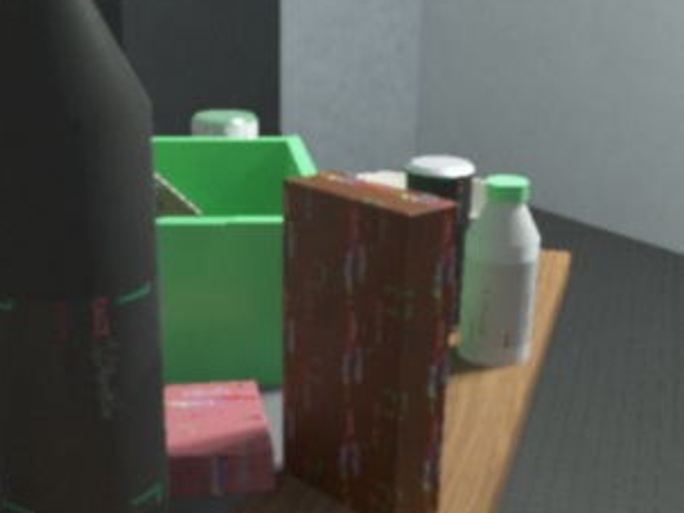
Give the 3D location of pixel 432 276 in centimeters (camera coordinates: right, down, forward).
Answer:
(4.6, 1.1, 53.7)

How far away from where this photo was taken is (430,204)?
53.2 centimetres

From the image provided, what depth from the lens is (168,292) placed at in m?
0.723

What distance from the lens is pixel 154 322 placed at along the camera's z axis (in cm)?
49.4

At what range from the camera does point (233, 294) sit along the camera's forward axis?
72.9 cm

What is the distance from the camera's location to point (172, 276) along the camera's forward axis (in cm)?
72.0

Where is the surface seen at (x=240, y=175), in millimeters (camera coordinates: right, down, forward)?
(-95, -75, 1000)

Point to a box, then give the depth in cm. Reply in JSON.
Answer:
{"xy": [366, 342], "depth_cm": 55.3}

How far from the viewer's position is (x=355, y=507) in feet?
1.922

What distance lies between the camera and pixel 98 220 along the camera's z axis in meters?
0.452

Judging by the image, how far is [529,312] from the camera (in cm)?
79.9
